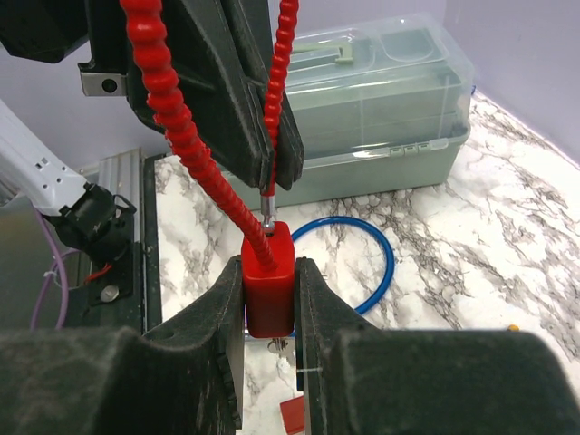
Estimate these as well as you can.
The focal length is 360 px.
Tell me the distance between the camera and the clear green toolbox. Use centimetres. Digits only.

47.3

